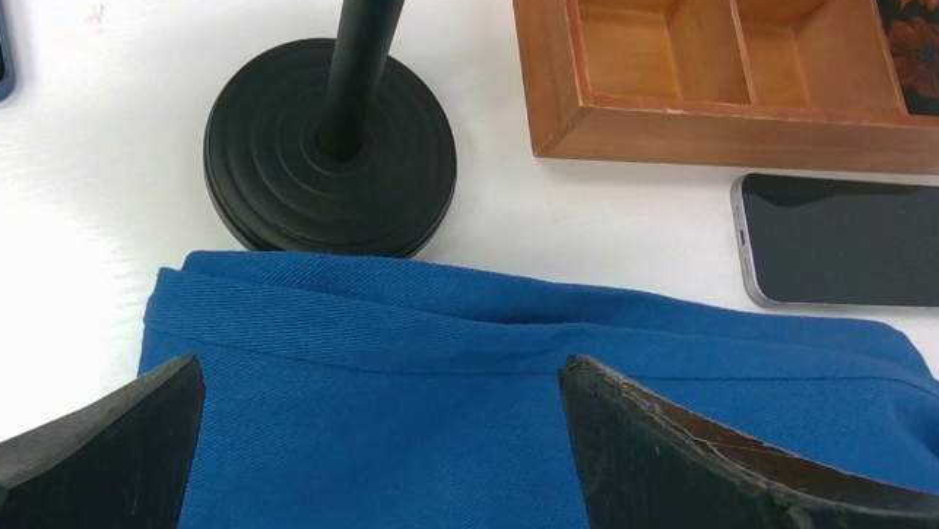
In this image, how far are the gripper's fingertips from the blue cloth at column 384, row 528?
0.106 metres

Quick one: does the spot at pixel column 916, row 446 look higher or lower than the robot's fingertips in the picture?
lower

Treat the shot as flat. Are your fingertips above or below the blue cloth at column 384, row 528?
above

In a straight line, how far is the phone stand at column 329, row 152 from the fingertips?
0.146 metres

